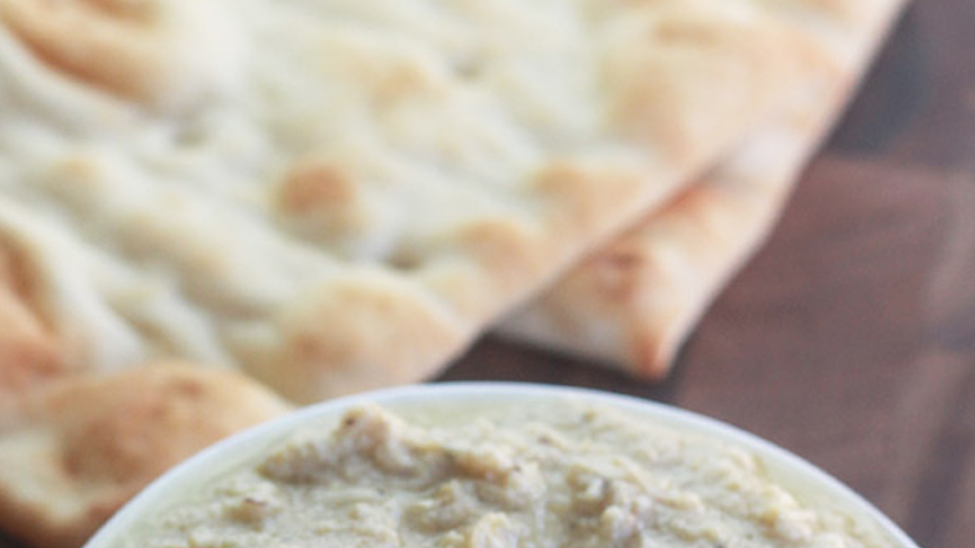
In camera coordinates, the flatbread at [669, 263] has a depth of 0.424 m.
